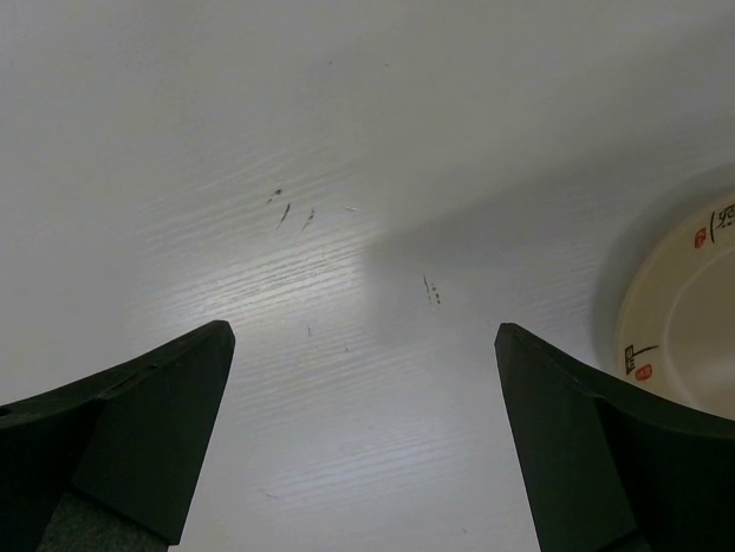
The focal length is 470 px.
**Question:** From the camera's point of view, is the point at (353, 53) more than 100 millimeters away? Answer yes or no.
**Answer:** Yes

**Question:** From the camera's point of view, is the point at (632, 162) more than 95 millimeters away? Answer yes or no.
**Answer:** Yes

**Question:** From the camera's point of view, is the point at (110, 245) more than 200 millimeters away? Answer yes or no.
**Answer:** Yes

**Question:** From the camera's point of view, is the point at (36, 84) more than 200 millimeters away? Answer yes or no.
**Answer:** Yes

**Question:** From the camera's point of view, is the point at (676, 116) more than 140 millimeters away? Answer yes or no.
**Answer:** Yes

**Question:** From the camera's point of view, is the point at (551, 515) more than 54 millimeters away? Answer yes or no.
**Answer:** Yes

